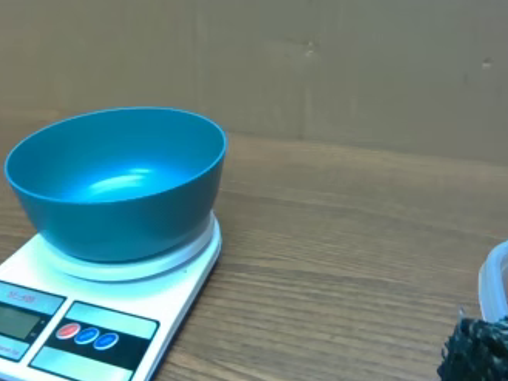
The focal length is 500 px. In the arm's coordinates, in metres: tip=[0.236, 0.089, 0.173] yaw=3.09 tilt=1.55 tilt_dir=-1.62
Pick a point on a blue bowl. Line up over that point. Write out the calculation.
Blue bowl: at (111, 171)
Where the gripper would land: below the picture
Error right in the picture ≈ -0.095 m
Error up in the picture ≈ 0.342 m
Picture right, in the arm's axes = (cos(yaw), sin(yaw)) = (cos(3.09), sin(3.09)) = (-0.999, 0.052)
Picture up, in the arm's axes = (-sin(yaw), cos(yaw)) = (-0.052, -0.999)
Move = error right × picture right + error up × picture up = -0.095 × (-0.999, 0.052) + 0.342 × (-0.052, -0.999) = (0.077, -0.347) m
Target = tip + move = (0.236, 0.089) + (0.077, -0.347) = (0.313, -0.258) m
Length of the move = √(0.077² + (-0.347)²) = 0.355 m
Lined up before moving (within 0.02 m)? 0.355 ≥ 0.02, so no
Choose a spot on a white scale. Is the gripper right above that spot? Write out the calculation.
White scale: at (71, 321)
Where the gripper would land: below the picture
Error right in the picture ≈ -0.098 m
Error up in the picture ≈ 0.182 m
Picture right, in the arm's axes = (cos(yaw), sin(yaw)) = (cos(3.09), sin(3.09)) = (-0.999, 0.052)
Picture up, in the arm's axes = (-sin(yaw), cos(yaw)) = (-0.052, -0.999)
Move = error right × picture right + error up × picture up = -0.098 × (-0.999, 0.052) + 0.182 × (-0.052, -0.999) = (0.088, -0.187) m
Target = tip + move = (0.236, 0.089) + (0.088, -0.187) = (0.324, -0.098) m
Length of the move = √(0.088² + (-0.187)²) = 0.207 m
Lined up (within 0.02 m)? 0.207 ≥ 0.02, so no
